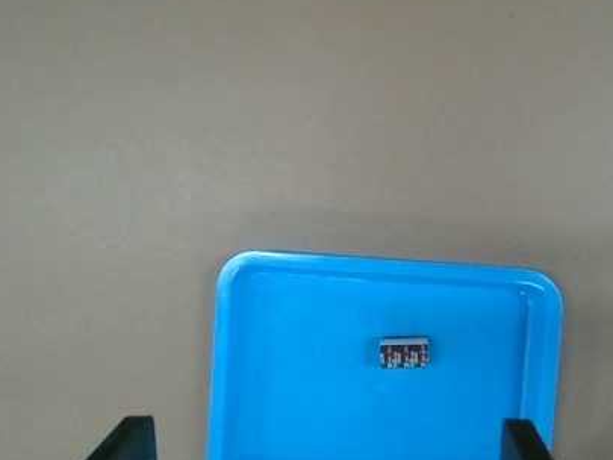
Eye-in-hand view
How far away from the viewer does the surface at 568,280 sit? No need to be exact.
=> It's 56cm away.
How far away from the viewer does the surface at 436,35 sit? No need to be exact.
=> It's 58cm away.
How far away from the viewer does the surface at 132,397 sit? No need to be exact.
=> It's 62cm away.
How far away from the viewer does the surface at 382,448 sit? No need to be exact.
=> It's 59cm away.
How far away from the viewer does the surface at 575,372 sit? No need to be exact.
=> It's 57cm away.
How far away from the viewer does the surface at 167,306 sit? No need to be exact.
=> It's 62cm away.
